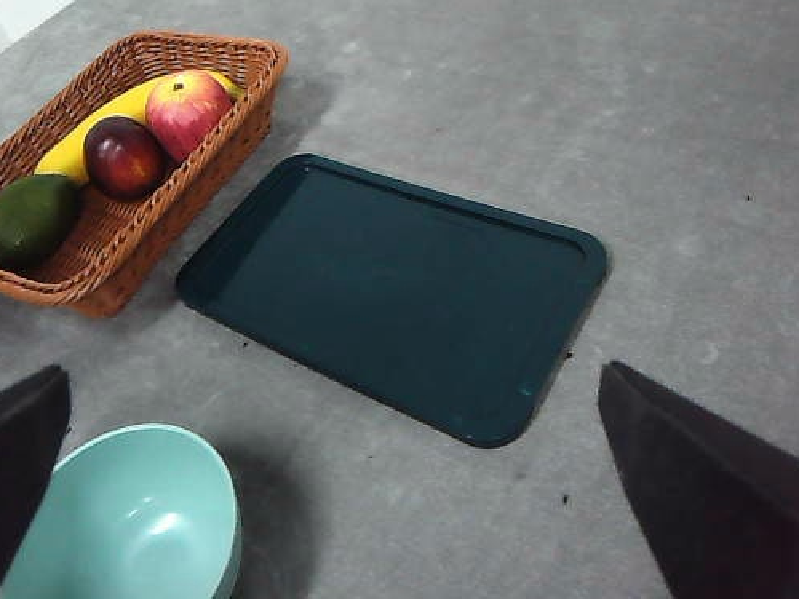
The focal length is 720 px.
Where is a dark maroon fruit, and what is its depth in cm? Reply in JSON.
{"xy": [125, 157], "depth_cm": 56.9}
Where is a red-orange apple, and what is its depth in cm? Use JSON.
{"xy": [189, 115], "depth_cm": 57.8}
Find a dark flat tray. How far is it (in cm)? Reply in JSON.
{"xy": [393, 296], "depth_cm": 48.0}
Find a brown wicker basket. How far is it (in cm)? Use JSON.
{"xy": [229, 56], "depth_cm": 65.5}
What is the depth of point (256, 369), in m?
0.47
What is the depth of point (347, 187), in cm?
56.5
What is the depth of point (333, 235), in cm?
53.3
